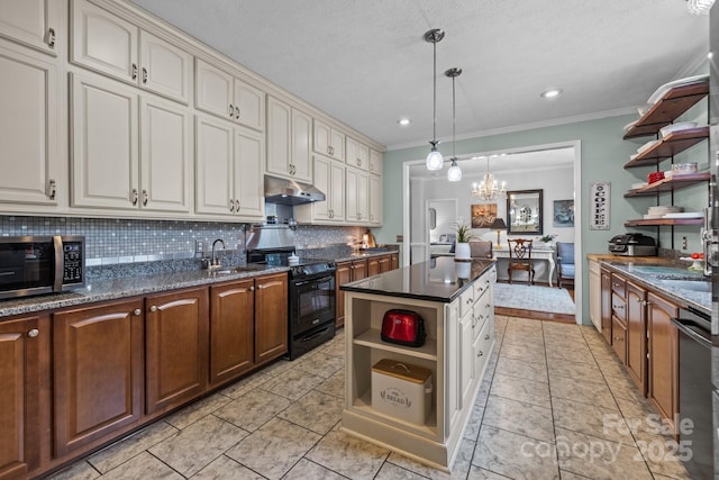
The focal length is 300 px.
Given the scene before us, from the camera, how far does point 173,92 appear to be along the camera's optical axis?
2.24m

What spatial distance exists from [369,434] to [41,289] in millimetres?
1909

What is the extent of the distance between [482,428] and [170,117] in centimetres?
299

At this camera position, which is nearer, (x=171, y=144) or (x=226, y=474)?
(x=226, y=474)

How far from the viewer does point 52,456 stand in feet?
4.88

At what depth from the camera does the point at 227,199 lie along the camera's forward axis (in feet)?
8.65

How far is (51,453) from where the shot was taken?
4.86 ft

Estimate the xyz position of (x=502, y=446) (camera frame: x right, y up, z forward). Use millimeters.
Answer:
(805, -1161, 1712)

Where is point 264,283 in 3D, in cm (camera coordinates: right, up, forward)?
(-81, -37, 259)

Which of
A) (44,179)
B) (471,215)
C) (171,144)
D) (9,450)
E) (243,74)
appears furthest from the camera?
(471,215)

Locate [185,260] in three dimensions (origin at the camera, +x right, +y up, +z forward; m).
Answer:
(-1.48, -0.17, 2.60)

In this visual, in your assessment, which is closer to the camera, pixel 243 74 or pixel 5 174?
pixel 5 174

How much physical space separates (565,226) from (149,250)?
747cm

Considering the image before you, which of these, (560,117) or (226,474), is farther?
(560,117)

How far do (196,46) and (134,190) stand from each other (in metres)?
1.22

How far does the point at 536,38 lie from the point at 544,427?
2702mm

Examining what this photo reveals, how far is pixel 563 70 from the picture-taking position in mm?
2746

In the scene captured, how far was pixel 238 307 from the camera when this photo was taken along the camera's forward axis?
2.37 metres

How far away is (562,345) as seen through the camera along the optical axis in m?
3.16

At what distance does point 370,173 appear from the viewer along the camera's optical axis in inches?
192

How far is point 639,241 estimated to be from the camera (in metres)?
3.30

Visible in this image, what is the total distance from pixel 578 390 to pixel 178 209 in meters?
3.29

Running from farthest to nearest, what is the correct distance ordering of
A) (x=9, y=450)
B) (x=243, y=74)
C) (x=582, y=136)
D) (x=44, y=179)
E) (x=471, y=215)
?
(x=471, y=215), (x=582, y=136), (x=243, y=74), (x=44, y=179), (x=9, y=450)
